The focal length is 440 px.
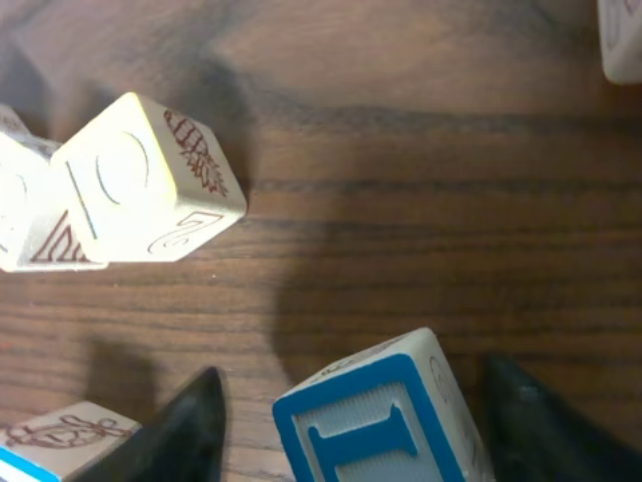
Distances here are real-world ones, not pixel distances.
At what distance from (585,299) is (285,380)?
7.5cm

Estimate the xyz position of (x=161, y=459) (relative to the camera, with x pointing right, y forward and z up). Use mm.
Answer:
(-23, 64, -32)

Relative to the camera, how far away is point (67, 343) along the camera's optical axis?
0.144 meters

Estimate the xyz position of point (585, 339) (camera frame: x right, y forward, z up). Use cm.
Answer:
(5.7, 9.1, -2.1)

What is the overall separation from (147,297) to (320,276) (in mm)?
56

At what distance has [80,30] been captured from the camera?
5.90 inches

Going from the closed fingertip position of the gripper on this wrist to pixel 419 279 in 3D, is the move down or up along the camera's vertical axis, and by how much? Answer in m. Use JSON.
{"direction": "up", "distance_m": 0.025}

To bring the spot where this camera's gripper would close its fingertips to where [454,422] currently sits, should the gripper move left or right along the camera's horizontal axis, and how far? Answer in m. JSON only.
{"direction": "right", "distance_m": 0.019}

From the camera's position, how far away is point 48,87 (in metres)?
0.154

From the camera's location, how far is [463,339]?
100 millimetres

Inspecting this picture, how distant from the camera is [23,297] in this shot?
0.153m

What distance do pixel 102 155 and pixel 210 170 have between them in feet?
0.081

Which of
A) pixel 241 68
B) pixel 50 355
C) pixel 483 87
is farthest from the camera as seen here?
pixel 50 355

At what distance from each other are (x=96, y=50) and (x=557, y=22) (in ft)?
0.456

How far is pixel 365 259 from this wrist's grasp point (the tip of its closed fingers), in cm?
3.4

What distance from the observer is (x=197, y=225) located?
111 mm

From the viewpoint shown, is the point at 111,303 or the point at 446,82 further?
the point at 111,303

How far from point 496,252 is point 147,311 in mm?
101

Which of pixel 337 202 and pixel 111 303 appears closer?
pixel 337 202

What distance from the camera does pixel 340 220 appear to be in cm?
11.3

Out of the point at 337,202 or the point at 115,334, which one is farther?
the point at 115,334

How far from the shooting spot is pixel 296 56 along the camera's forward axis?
12.0 centimetres

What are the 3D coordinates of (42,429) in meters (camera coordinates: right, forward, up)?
(-0.075, 0.120, -0.051)

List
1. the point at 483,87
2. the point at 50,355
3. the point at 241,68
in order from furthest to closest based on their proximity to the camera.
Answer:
the point at 50,355
the point at 241,68
the point at 483,87

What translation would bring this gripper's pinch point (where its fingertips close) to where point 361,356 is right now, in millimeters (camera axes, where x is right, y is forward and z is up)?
(5, 2, 9)

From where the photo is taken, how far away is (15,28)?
0.531 feet

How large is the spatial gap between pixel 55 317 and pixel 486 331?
0.135m
